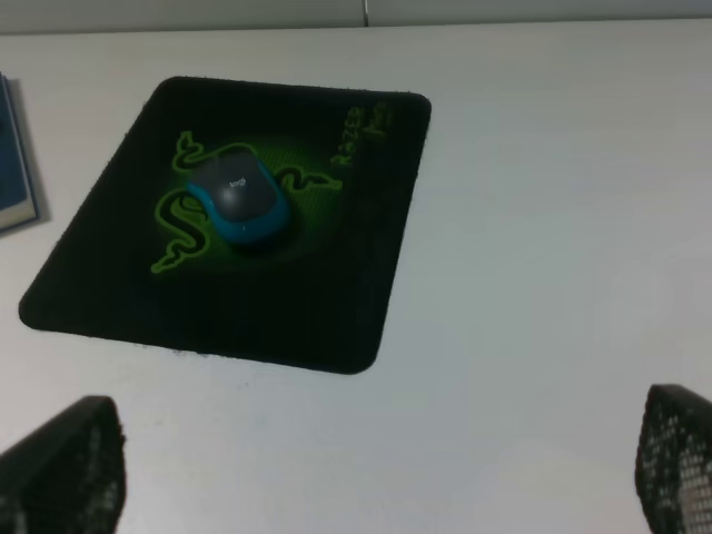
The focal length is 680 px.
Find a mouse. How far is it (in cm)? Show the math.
Position in the image: (246, 205)
Edges: (210, 219), (272, 175)
Size in pixels = sqrt((272 - 210)**2 + (219 - 175)**2) = 76 px
True size ~ 5.4 cm
Distance = focal length * true size / size in pixels = 680 * 5.4 / 76 = 48.3 cm
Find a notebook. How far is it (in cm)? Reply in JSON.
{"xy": [18, 208], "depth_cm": 50.9}
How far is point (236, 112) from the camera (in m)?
0.579
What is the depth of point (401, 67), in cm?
60.0
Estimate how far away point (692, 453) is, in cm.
10.8
